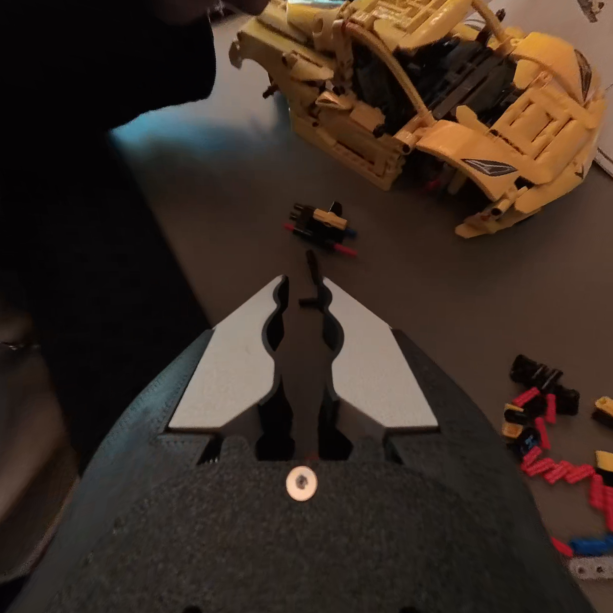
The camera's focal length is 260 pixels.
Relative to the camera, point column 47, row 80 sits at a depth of 0.161 m.
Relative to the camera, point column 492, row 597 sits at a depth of 0.037 m.
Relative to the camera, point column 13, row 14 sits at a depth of 0.139 m.
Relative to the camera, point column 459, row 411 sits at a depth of 0.067 m.
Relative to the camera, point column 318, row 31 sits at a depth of 0.172 m.
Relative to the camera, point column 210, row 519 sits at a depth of 0.045 m.
